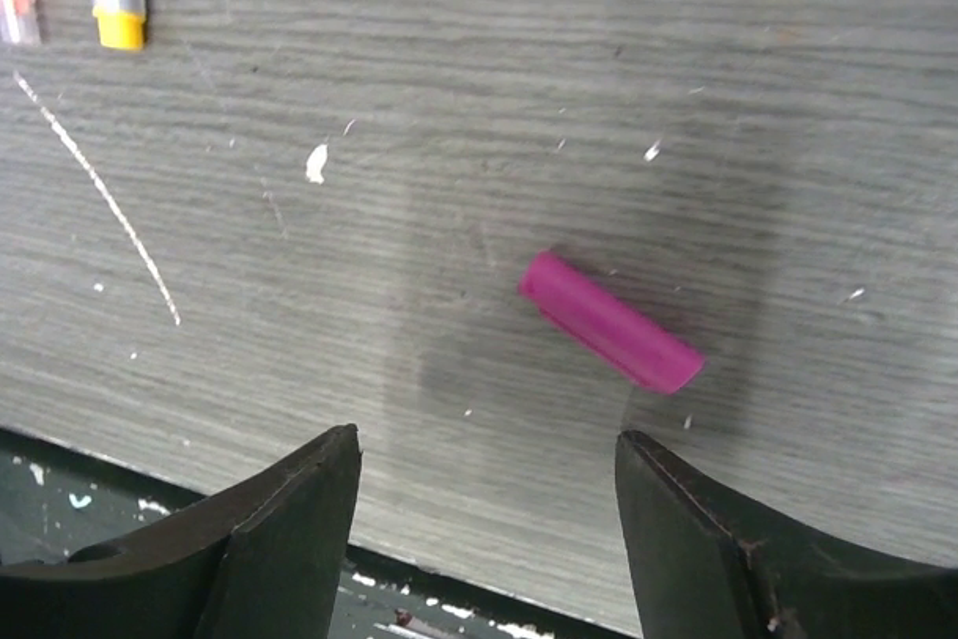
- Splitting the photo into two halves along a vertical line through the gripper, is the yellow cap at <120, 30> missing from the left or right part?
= right
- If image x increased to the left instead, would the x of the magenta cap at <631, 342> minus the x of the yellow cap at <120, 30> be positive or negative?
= negative
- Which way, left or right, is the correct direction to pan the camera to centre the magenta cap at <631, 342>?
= right
